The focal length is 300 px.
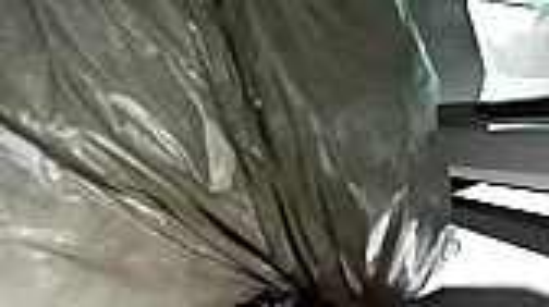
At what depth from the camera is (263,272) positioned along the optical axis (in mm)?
137

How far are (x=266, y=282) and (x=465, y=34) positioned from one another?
588 millimetres

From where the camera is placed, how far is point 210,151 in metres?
0.135

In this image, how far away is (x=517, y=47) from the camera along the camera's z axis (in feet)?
3.426

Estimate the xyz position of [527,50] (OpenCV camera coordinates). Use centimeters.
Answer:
(87.2, -35.6, 102.0)

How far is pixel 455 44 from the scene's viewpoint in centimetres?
53.2

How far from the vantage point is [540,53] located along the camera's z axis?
3.236 ft

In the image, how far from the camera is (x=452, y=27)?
524 millimetres

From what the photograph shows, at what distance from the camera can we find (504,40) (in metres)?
1.077

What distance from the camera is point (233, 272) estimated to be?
0.445ft

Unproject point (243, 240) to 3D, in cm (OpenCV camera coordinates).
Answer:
(-1.4, 3.9, 13.5)

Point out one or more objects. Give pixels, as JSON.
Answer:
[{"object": "grey translucent trash bag", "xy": [187, 155]}]
